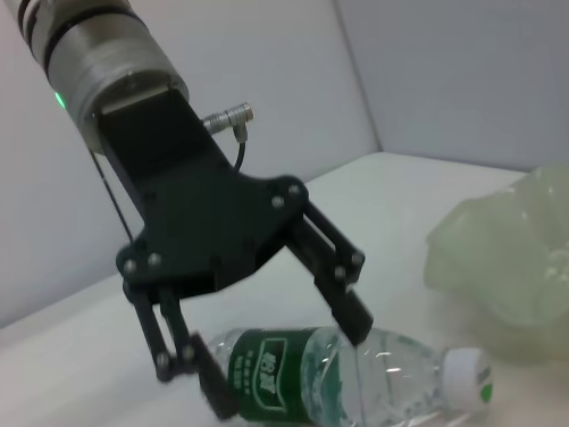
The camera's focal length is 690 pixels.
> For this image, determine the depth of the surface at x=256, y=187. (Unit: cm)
31.1
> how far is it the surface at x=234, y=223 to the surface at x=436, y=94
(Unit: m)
0.518
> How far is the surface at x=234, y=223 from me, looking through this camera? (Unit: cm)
30.1
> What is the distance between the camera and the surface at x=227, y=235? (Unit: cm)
29.7
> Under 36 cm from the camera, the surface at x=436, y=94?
no
